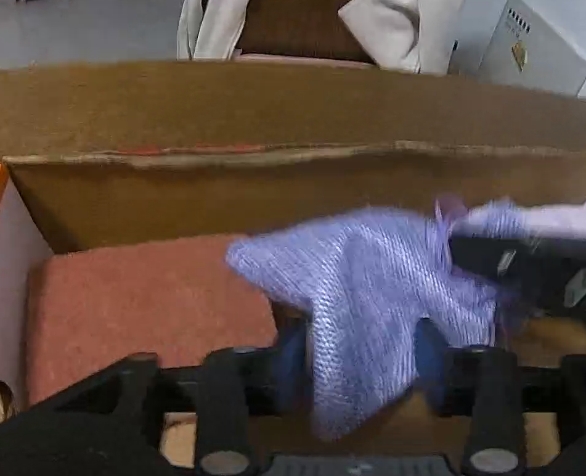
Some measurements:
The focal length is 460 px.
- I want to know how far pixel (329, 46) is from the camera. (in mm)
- 822 mm
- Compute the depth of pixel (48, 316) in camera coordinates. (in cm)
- 15.9 cm
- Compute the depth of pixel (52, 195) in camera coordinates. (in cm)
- 17.3 cm
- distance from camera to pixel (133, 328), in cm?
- 16.3 cm
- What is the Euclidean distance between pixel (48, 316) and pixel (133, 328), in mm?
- 36 mm
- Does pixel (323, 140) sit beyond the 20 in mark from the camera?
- No
